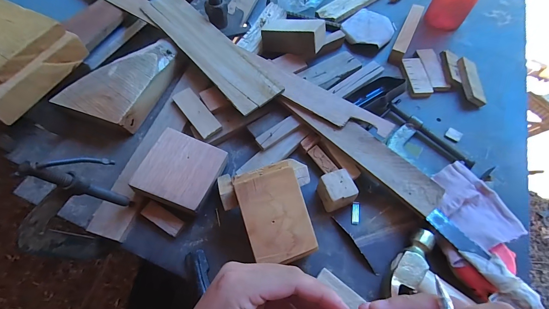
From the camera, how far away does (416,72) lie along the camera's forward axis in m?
0.466

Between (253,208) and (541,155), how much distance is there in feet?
5.301

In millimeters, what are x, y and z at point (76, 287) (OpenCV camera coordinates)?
(-662, 443, 914)

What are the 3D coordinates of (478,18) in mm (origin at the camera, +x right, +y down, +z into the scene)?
(416, -277, 559)

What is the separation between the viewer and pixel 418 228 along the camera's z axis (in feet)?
1.100

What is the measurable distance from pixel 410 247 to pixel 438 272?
45 mm

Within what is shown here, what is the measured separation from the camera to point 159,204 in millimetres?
351

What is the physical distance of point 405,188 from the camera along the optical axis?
33.3 centimetres

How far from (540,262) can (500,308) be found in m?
1.352

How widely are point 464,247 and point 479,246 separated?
17 millimetres

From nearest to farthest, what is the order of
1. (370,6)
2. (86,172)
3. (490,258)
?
(490,258) < (86,172) < (370,6)

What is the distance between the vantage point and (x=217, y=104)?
1.353 ft

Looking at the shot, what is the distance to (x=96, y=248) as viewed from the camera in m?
0.339

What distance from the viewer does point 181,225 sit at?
34.1 centimetres

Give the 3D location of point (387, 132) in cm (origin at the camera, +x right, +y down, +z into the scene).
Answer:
(15.0, -3.0, 36.3)

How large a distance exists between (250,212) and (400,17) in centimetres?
49.9

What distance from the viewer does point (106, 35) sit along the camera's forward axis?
0.484m

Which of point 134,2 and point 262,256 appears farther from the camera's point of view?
point 134,2

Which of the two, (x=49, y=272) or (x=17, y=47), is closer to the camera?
(x=17, y=47)

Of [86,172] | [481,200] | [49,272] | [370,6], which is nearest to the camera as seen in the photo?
[481,200]

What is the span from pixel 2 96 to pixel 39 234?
0.218 m

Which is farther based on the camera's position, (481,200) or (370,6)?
(370,6)

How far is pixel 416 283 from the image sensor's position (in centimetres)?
29.6
